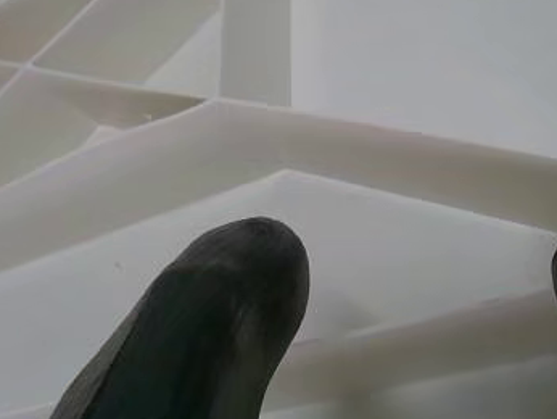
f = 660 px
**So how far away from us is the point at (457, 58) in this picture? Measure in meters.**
roughly 0.151 m

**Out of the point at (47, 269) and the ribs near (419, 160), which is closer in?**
the ribs near (419, 160)

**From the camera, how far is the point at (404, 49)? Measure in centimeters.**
roughly 16.3 cm

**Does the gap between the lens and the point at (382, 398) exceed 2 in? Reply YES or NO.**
YES

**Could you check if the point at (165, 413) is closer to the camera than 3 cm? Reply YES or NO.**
NO

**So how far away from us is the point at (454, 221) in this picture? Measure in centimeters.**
roughly 13.2 cm

